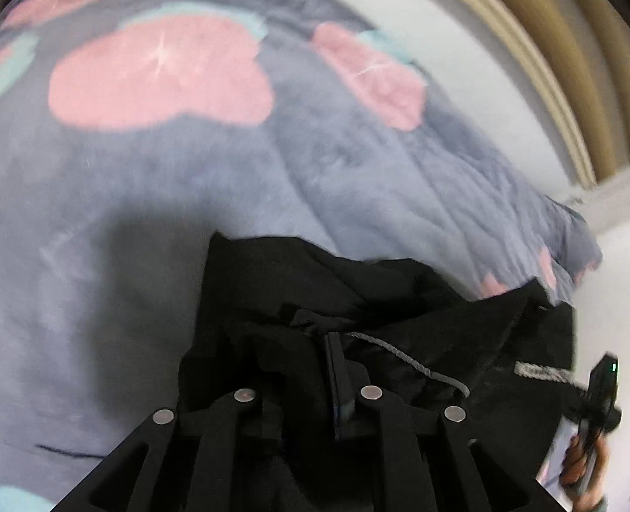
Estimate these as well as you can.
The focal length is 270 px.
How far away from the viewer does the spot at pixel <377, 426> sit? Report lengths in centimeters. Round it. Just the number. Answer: 6
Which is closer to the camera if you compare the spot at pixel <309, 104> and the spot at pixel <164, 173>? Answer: spot at pixel <164, 173>
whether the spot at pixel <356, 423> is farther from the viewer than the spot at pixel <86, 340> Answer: No
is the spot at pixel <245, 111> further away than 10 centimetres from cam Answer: Yes
